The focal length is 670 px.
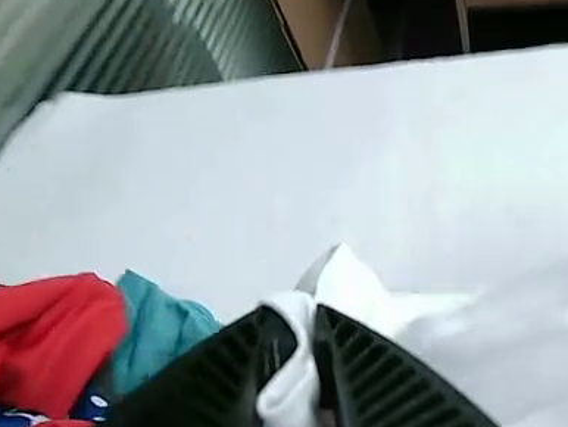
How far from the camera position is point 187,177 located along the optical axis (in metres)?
0.508

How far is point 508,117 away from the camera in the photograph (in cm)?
46.1

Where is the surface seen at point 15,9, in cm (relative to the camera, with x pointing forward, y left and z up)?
(72.8, 28.4, 21.6)

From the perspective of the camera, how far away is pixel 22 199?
0.538 m

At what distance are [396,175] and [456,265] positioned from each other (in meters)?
0.082

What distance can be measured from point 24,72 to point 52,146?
8.07 inches

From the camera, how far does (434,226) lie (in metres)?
0.426

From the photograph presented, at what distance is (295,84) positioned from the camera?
21.36 inches

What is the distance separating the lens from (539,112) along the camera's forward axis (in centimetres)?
45.6

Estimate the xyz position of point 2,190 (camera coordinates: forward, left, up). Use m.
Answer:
(0.550, 0.224, 0.018)

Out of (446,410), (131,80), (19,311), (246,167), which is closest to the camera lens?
(446,410)

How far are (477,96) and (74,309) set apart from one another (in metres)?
0.309

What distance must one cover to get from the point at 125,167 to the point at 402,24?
1363mm

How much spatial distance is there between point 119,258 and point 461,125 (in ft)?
0.844

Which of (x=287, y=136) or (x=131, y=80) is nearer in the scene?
(x=287, y=136)

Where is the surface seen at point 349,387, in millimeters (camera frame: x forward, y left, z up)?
(105, -10, -27)

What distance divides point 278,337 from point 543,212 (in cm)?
33.0

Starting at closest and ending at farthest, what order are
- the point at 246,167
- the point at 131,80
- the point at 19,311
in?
the point at 19,311, the point at 246,167, the point at 131,80

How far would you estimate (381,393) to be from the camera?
101mm

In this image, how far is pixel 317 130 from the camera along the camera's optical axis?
50.3cm

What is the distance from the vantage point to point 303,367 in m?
0.121

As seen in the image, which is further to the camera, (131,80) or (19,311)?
(131,80)
